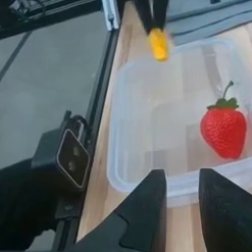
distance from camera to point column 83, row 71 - 234.0 cm
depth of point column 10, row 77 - 269.7 cm
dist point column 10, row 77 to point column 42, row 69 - 29.4 cm
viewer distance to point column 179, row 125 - 33.3 cm
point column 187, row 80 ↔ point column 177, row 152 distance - 9.3 cm
